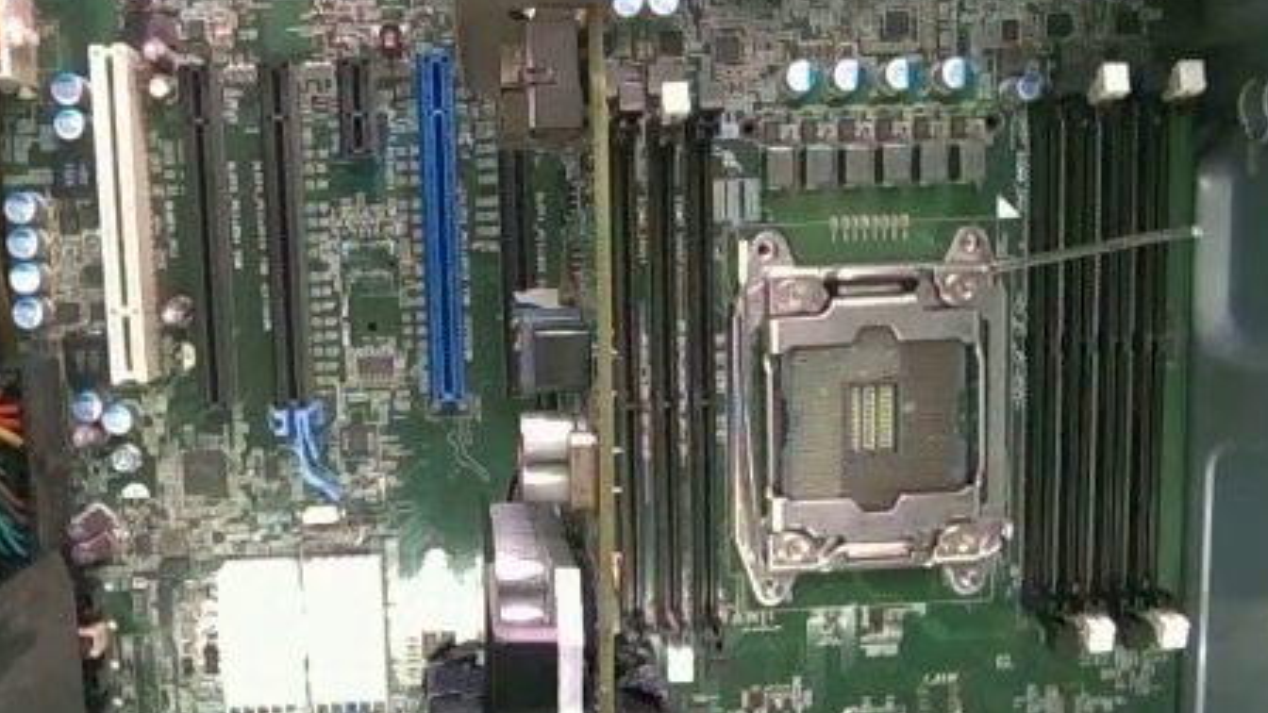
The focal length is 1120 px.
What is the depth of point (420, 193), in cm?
29.7
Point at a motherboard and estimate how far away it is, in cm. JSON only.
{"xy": [875, 74], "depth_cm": 29.7}
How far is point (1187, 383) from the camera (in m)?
0.309
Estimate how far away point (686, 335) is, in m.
0.301
